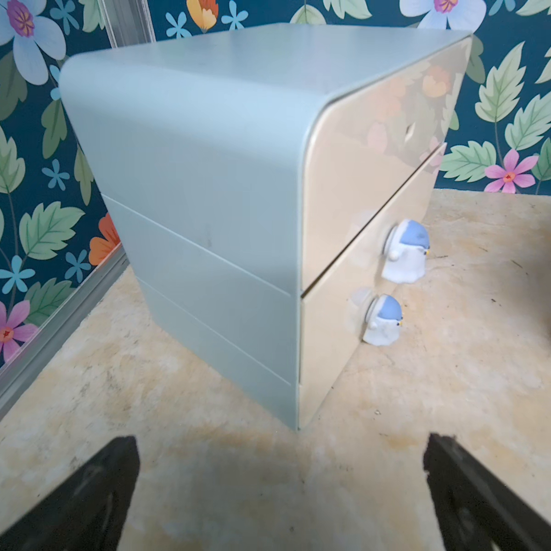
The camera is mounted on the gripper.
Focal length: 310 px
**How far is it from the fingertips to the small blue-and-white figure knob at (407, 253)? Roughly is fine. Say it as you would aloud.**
Four inches.

